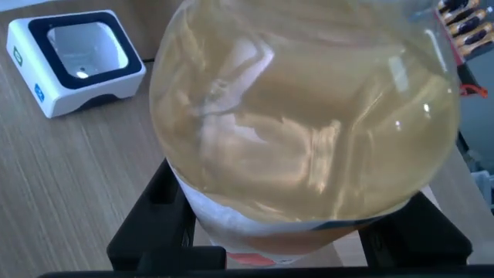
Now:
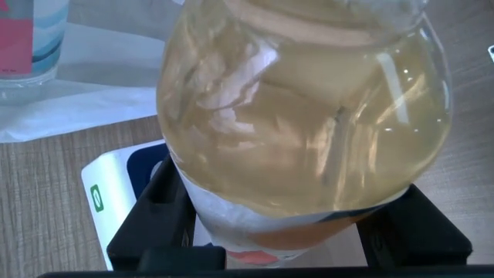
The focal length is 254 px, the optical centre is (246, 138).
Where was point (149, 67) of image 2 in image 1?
out of view
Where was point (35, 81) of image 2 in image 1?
out of view
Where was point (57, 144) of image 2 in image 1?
out of view
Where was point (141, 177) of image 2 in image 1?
[46, 44]
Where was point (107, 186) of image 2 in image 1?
[23, 47]
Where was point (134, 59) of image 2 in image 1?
out of view
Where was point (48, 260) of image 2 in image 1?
[0, 101]
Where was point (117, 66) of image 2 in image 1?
out of view
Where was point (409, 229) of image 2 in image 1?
on the gripper
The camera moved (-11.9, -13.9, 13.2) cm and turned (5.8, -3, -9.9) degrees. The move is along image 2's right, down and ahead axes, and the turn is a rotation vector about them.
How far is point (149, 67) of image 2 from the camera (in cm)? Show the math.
Same point in image 1: out of view, so can't triangulate
Estimated depth ≈ 24.1 cm
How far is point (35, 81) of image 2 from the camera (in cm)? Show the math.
Same point in image 1: out of view, so can't triangulate
Estimated depth ≈ 16.5 cm
